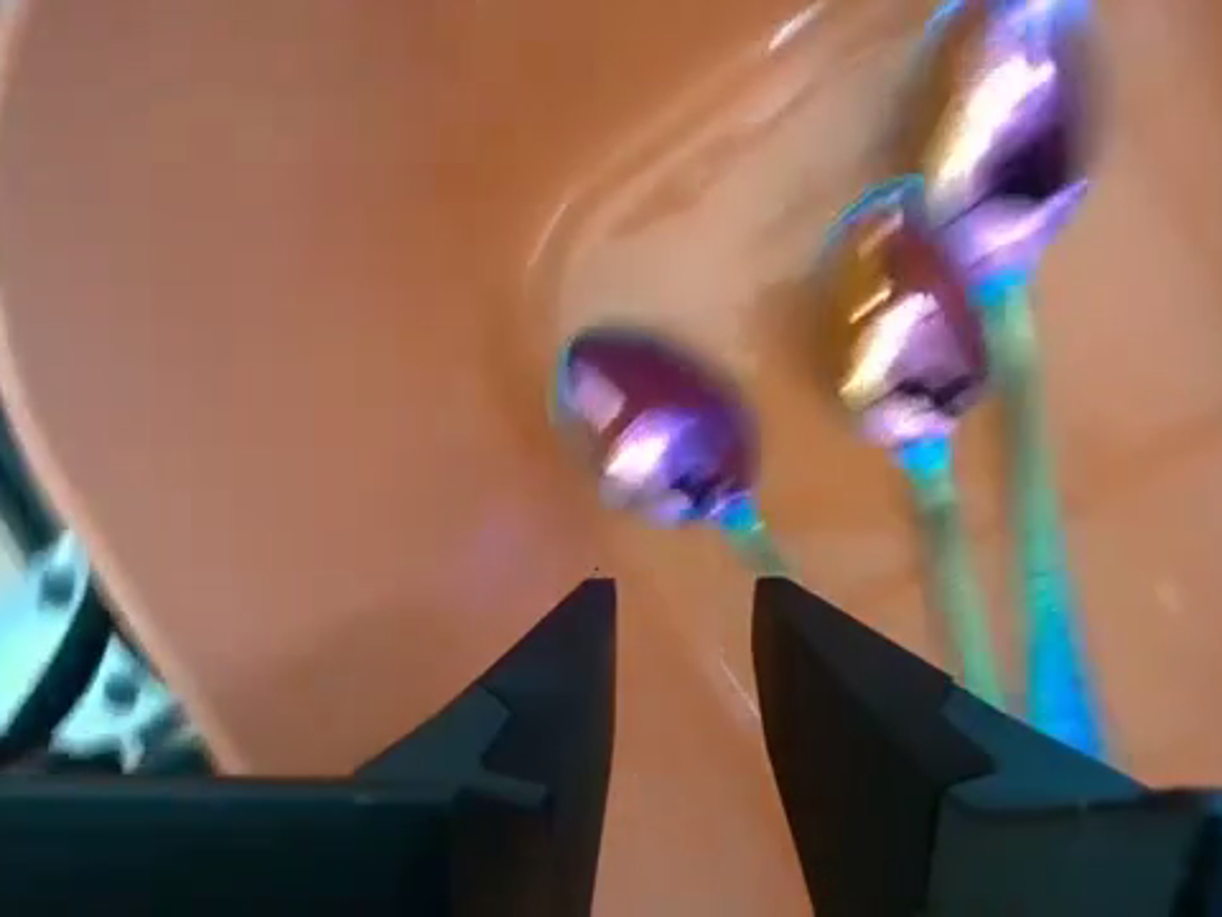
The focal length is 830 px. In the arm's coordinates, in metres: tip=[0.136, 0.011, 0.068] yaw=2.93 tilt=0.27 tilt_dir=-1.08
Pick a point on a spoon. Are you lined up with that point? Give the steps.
Spoon: pixel (658, 419)
Going straight down, the gripper lands at: (711, 505)
Error right in the picture ~ -0.011 m
Error up in the picture ~ 0.019 m
Picture right, in the arm's axes = (cos(yaw), sin(yaw)) = (cos(2.93), sin(2.93)) = (-0.978, 0.210)
Picture up, in the arm's axes = (-sin(yaw), cos(yaw)) = (-0.210, -0.978)
Move = error right * picture right + error up * picture up = -0.011 * (-0.978, 0.210) + 0.019 * (-0.210, -0.978) = (0.007, -0.021) m
New position = tip + move = (0.136, 0.011) + (0.007, -0.021) = (0.143, -0.010) m
Length of the move = sqrt(0.007**2 + (-0.021)**2) = 0.022 m
Lined up (within 0.02 m)? 0.022 >= 0.02, so no
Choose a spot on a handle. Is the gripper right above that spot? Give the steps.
Handle: pixel (922, 457)
Going straight down, the gripper lands at: (711, 505)
Error right in the picture ~ 0.046 m
Error up in the picture ~ 0.010 m
Picture right, in the arm's axes = (cos(yaw), sin(yaw)) = (cos(2.93), sin(2.93)) = (-0.978, 0.210)
Picture up, in the arm's axes = (-sin(yaw), cos(yaw)) = (-0.210, -0.978)
Move = error right * picture right + error up * picture up = 0.046 * (-0.978, 0.210) + 0.010 * (-0.210, -0.978) = (-0.047, 0.000) m
New position = tip + move = (0.136, 0.011) + (-0.047, 0.000) = (0.089, 0.011) m
Length of the move = sqrt((-0.047)**2 + 0.000**2) = 0.047 m
Lined up (within 0.02 m)? 0.047 >= 0.02, so no
